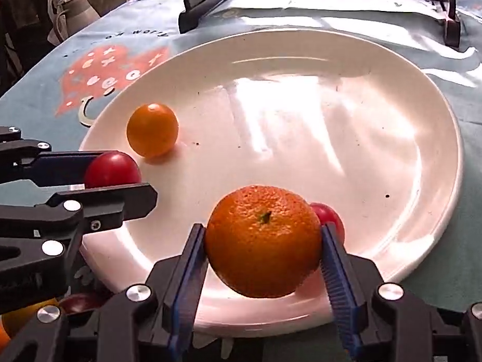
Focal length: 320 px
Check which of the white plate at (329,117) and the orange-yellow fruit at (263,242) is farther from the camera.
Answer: The white plate, by depth.
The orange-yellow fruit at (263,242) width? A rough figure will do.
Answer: It's about 4 centimetres across.
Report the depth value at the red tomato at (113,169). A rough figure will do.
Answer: I'd estimate 14 centimetres.
